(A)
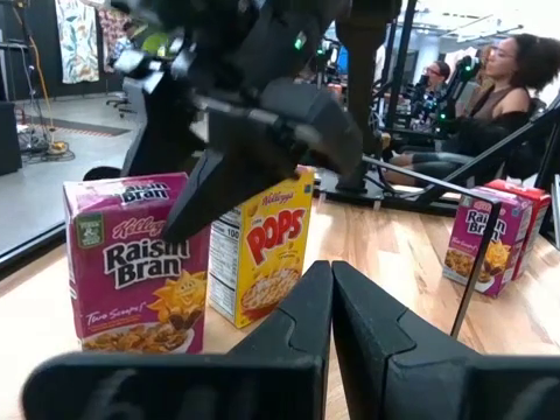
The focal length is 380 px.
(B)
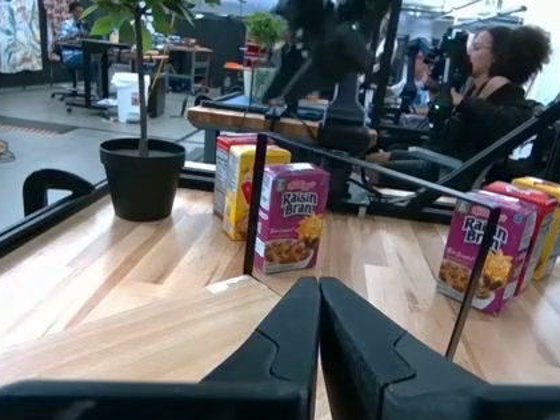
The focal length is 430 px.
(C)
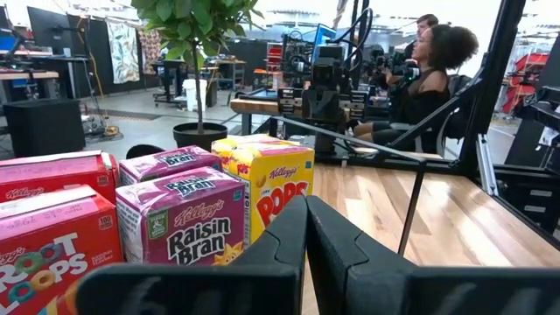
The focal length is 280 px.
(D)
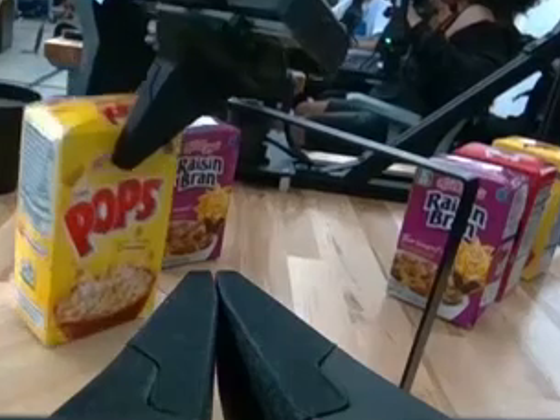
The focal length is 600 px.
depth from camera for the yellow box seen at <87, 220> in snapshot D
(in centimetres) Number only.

28.7

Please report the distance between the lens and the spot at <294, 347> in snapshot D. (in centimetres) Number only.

7.6

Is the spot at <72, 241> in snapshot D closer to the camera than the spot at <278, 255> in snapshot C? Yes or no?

No.

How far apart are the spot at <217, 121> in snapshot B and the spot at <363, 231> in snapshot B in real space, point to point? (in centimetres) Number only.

130.7

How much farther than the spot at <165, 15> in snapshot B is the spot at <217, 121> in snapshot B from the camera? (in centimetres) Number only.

135.4

